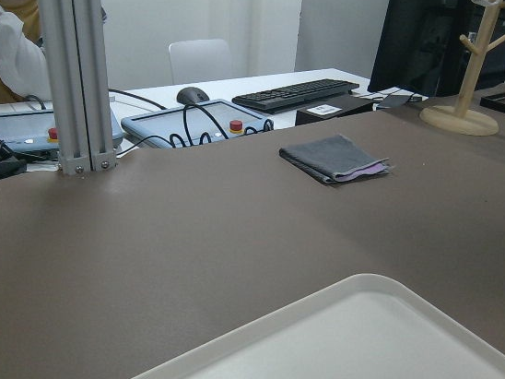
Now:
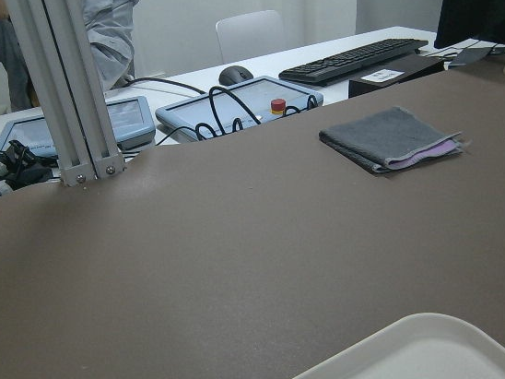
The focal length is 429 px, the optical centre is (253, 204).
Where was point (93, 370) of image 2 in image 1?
[123, 308]
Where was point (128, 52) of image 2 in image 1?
hidden
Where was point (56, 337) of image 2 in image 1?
[86, 286]
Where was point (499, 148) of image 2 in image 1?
[415, 172]
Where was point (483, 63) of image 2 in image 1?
[404, 107]
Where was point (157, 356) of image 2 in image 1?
[172, 299]
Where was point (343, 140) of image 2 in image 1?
[299, 156]
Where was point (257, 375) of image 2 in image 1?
[251, 312]
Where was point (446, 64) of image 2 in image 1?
[374, 105]
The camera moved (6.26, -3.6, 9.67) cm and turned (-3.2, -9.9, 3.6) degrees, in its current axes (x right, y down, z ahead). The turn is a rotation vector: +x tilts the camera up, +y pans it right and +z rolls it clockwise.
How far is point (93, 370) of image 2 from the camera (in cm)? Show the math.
Match in image 1: (123, 308)
Lens distortion: small
With the camera's turn undone = (123, 308) rotated by (3.2, 9.9, -3.6) degrees = (207, 285)
Parallax in x = 207 − 93 = 114 px
Pixels from centre = 207 − 253 = -46 px
Depth = (focal length × move right − pixels from centre × move ahead) ÷ parallax = (429 × 6.26 − (-46) × 9.67) ÷ 114 = (2685.54 − (-444.82)) ÷ 114 = 3130.36 ÷ 114 = 27.5 cm
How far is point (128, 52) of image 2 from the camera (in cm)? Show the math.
Match in image 1: hidden, so can't triangulate
Depth ≈ 122.5 cm
